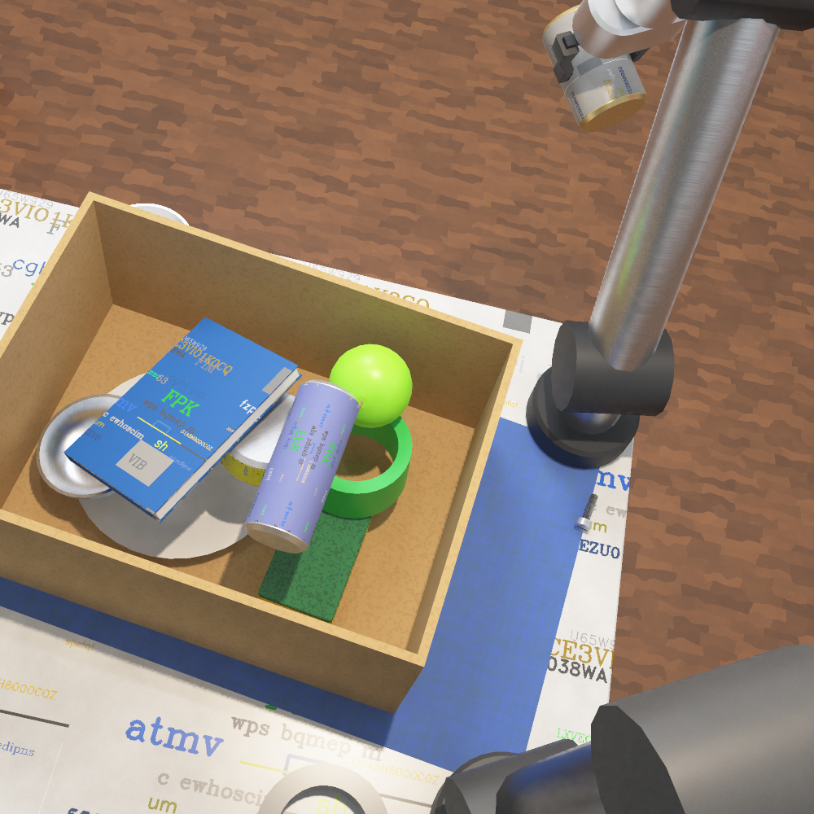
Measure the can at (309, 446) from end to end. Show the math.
Actual size ≈ 13.8 cm
Edges: (272, 547), (333, 383)
Size in the image = sqrt((333 - 272)^2 + (547 - 383)^2) = 175 px
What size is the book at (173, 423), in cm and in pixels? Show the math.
Actual size ≈ 17.3 cm
Edges: (110, 488), (252, 342)
Size in the image = sqrt((252 - 110)^2 + (488 - 342)^2) = 204 px
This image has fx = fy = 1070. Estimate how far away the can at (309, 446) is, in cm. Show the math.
Depth = focal length * actual size / size in the image = 1070 * 13.8 / 175 = 84.4 cm
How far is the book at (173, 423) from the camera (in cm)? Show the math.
Depth = focal length * actual size / size in the image = 1070 * 17.3 / 204 = 90.7 cm
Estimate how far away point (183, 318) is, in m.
1.058
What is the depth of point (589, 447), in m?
1.042
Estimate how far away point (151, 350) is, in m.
1.059
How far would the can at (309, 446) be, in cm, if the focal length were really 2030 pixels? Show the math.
Depth = focal length * actual size / size in the image = 2030 * 13.8 / 175 = 160.1 cm
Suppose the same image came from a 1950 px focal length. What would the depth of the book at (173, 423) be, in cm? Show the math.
Depth = focal length * actual size / size in the image = 1950 * 17.3 / 204 = 165.4 cm
